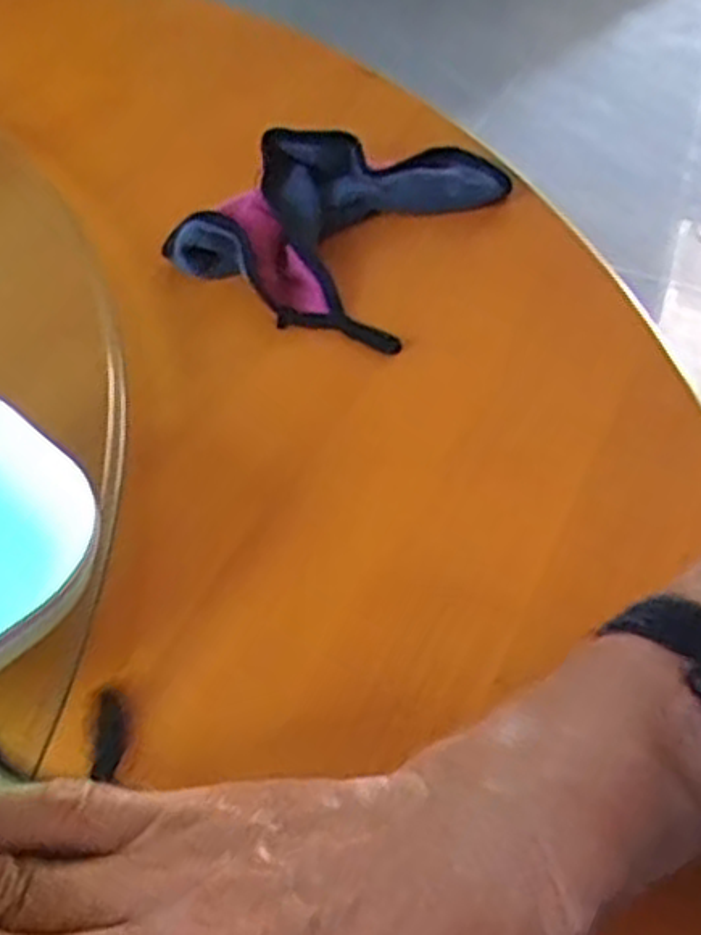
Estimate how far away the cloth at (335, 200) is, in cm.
55.9
